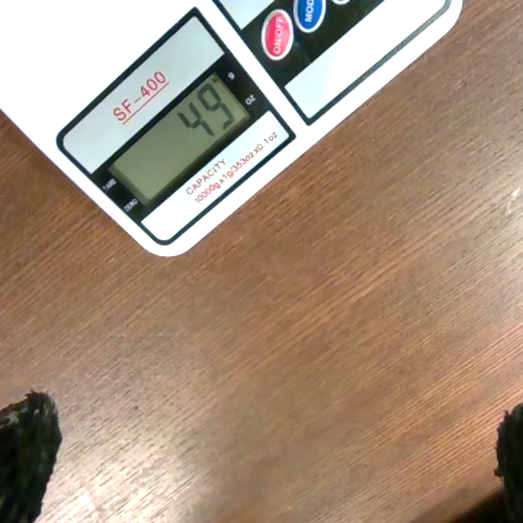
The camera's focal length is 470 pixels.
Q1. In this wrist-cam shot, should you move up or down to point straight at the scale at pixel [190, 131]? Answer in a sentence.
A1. Aiming the end effector at the scale at pixel [190, 131] requires, in the camera image, a move up.

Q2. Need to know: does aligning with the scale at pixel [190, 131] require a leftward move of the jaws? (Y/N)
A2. Y

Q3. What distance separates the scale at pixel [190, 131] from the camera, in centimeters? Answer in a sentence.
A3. The camera sees the scale at pixel [190, 131] at a depth of 17.2 centimeters.

